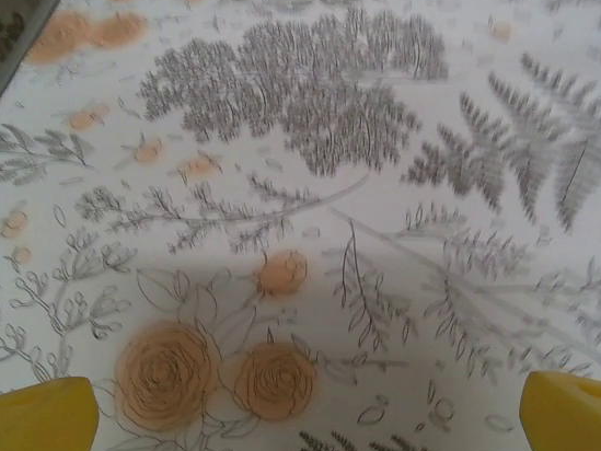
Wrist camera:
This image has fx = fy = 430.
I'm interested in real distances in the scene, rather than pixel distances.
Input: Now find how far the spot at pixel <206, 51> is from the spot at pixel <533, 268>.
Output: about 7.6 inches
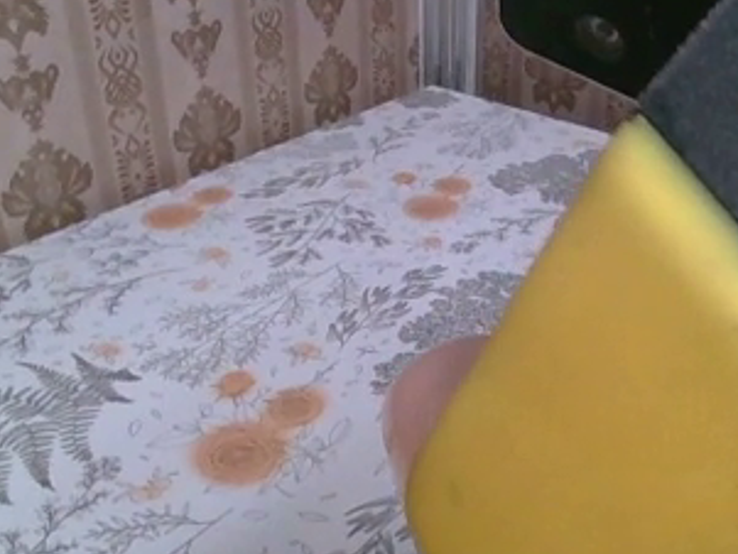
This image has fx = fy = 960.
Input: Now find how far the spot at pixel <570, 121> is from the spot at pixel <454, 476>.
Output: about 33.6 inches
